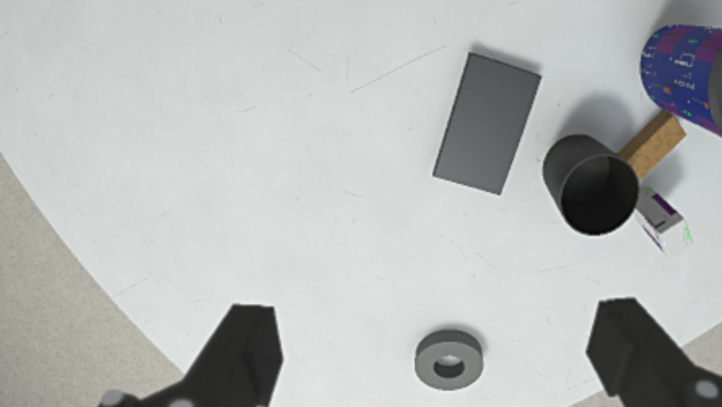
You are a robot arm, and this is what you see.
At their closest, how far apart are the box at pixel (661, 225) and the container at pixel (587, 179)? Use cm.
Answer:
3 cm
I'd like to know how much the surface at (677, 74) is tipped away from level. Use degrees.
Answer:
90 deg
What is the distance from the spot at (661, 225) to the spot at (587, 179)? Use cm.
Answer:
7 cm
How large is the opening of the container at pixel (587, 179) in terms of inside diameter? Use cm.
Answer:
6 cm
